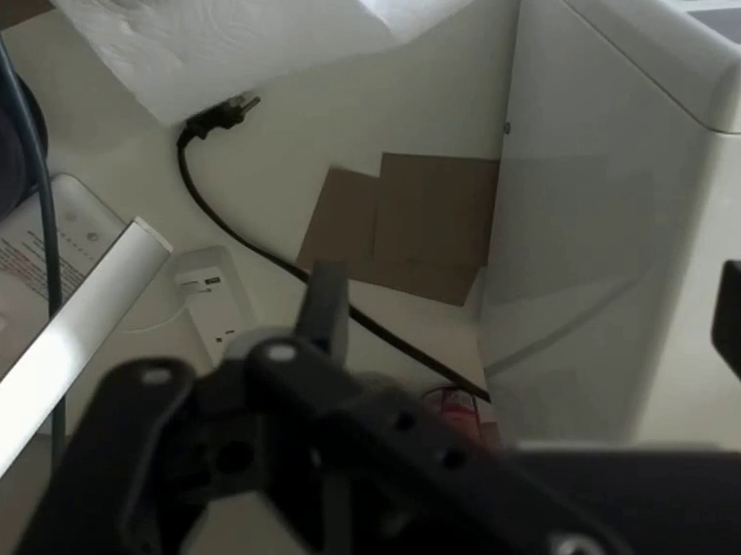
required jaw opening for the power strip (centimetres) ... 5.2
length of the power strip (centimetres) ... 8.8
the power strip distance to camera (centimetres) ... 61.0
